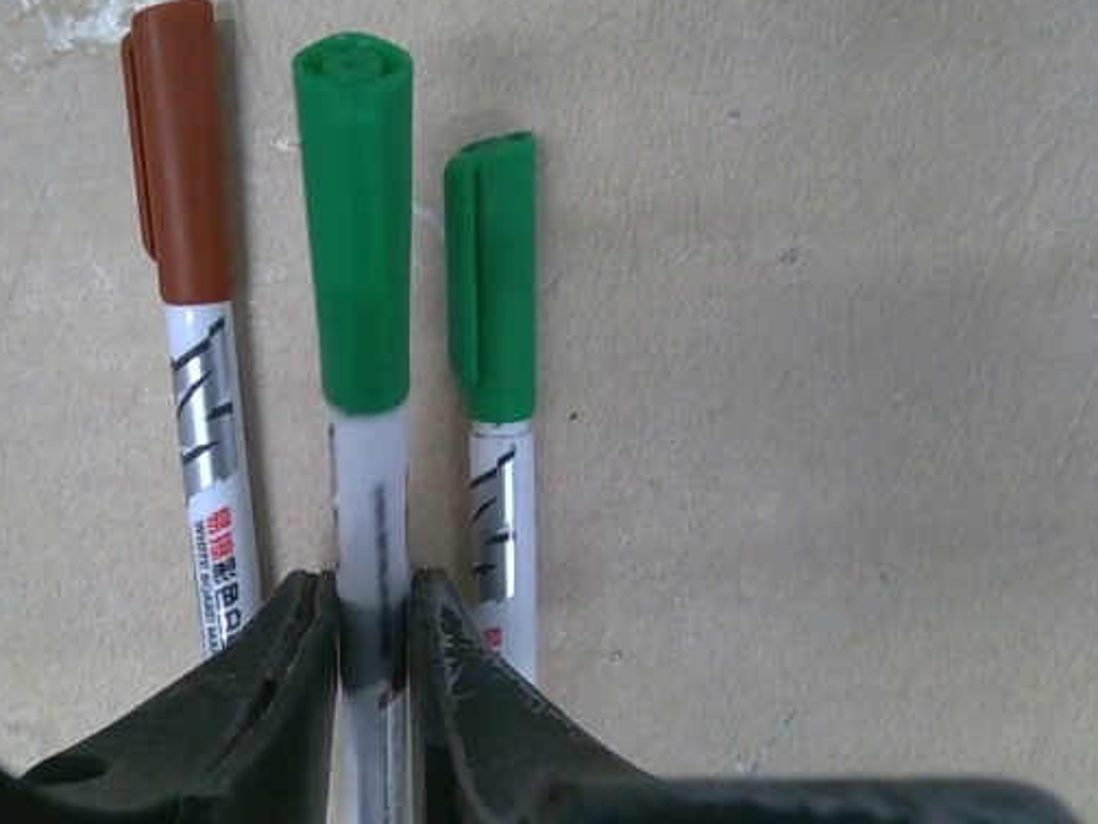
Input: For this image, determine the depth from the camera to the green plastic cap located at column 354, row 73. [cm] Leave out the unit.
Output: 8.7
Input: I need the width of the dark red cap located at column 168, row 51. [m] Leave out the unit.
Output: 0.013
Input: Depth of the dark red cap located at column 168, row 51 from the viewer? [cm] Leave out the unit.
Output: 12.9
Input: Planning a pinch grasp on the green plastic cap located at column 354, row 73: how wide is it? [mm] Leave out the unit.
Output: 10
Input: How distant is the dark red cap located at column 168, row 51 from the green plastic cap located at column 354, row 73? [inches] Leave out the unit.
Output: 2.2
